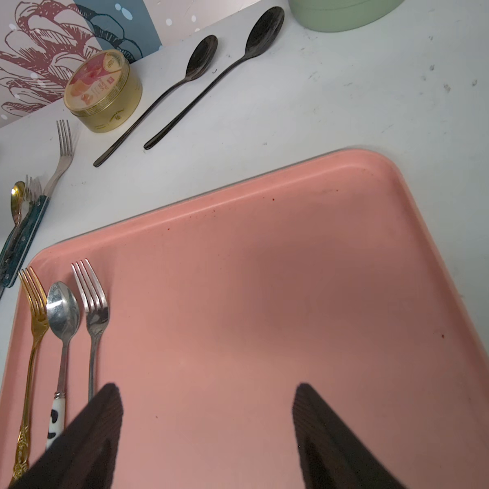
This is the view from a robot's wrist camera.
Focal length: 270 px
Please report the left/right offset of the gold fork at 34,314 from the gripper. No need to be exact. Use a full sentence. The lateral offset of the gold fork at 34,314 from the gripper fingertips is 18 centimetres left.
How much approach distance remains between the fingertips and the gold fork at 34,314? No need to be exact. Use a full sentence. Only counting the approach direction, the gold fork at 34,314 is forward of the fingertip plane by 16 centimetres.
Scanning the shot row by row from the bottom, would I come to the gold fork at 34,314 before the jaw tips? No.
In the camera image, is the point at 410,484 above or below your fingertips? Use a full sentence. In the camera image, the point at 410,484 is below the fingertips.
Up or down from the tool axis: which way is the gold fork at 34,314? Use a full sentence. In the gripper frame, pointing straight at the gold fork at 34,314 requires the gripper to move down.
